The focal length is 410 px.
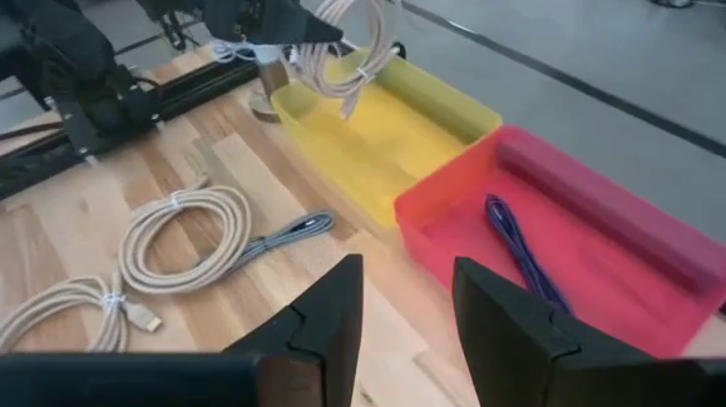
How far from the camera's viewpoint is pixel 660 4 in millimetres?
2328

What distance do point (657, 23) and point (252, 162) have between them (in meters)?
2.595

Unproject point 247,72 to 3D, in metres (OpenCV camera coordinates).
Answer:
(-0.192, -0.220, 0.689)

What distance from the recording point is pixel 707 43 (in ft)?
6.683

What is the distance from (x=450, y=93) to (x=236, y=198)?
302 mm

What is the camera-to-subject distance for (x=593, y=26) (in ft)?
7.397

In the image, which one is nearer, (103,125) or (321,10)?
(321,10)

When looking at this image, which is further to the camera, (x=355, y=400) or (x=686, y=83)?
(x=686, y=83)

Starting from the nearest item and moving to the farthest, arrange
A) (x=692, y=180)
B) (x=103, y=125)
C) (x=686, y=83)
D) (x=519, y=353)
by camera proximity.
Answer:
(x=519, y=353), (x=103, y=125), (x=692, y=180), (x=686, y=83)

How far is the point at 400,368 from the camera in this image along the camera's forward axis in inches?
14.49

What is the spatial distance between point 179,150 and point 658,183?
165.3 centimetres

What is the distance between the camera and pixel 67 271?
1.576ft

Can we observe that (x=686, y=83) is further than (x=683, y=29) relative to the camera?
No

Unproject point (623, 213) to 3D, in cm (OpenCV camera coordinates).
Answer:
(25.5, 1.0, 39.2)

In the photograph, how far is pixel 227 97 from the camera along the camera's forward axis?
67.3 centimetres

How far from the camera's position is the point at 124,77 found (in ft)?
2.096

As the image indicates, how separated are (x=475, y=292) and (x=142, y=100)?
67.6cm

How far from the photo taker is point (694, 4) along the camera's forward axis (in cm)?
227.7

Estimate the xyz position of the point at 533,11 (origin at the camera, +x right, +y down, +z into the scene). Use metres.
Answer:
(1.026, -1.153, 2.431)

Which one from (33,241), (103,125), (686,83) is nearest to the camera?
(33,241)

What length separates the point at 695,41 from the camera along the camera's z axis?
2.058 metres

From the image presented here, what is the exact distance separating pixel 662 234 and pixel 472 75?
73.60 inches

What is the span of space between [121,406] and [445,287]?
396 mm
